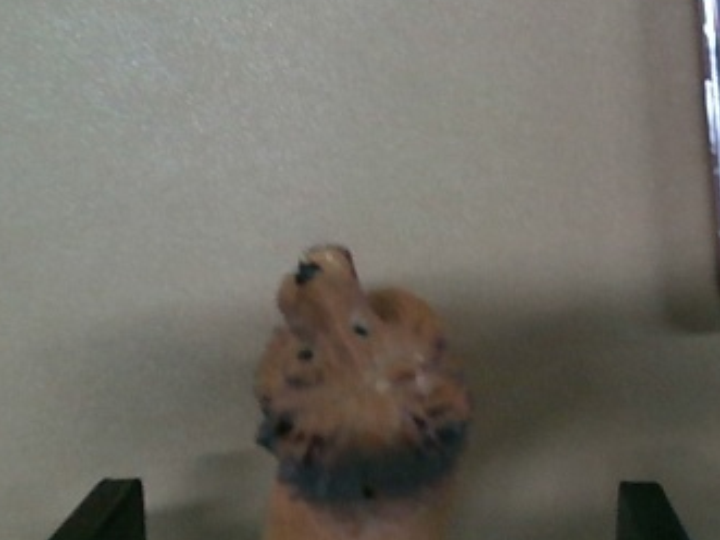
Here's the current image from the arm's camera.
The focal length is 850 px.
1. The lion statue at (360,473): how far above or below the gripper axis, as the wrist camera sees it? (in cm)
up 2.7 cm
